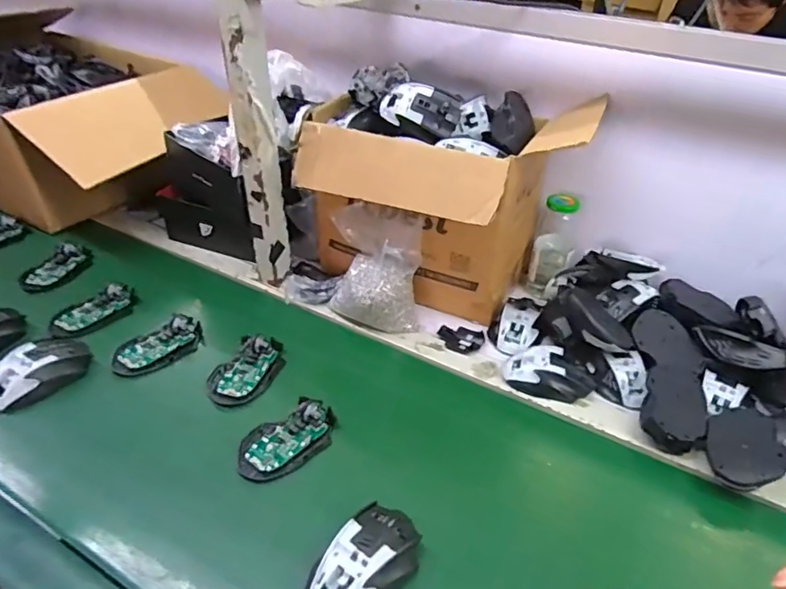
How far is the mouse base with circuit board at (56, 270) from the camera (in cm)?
84.2
